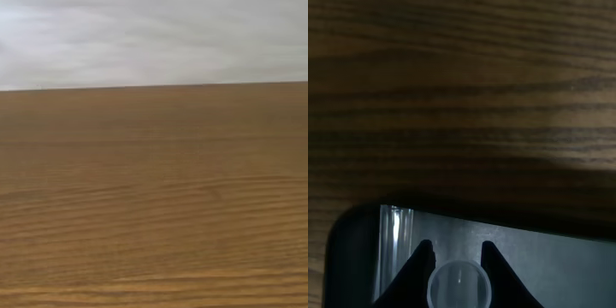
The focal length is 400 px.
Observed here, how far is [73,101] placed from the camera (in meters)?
0.573

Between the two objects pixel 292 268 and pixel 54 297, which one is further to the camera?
pixel 292 268

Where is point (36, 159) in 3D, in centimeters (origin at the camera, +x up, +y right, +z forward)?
(-0.6, -13.3, 44.1)

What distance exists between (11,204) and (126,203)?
0.112 metres

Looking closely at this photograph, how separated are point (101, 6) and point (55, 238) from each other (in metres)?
0.355

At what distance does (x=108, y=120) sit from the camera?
0.528 meters

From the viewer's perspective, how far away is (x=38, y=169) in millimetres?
426

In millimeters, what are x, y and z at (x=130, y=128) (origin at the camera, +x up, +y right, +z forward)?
(34, -32, 515)

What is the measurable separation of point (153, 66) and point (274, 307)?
1.363 ft

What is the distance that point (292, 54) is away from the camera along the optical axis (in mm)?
640

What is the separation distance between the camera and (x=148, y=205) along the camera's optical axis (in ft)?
1.267

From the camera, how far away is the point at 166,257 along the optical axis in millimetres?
332

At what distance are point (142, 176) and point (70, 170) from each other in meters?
0.079

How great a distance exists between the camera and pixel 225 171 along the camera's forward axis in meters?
0.444

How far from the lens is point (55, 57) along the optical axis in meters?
0.585

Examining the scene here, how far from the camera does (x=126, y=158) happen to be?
45.4 cm

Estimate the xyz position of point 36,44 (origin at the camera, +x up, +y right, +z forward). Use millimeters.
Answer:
(161, -173, 569)

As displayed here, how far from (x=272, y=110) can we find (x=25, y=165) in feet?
1.154

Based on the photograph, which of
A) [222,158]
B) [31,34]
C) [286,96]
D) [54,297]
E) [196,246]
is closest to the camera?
[54,297]

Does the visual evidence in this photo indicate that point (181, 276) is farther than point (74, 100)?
No

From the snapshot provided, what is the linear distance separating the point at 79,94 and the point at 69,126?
0.101 m

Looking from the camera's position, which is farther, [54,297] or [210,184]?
[210,184]

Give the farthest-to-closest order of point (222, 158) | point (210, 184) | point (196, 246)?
point (222, 158) > point (210, 184) > point (196, 246)
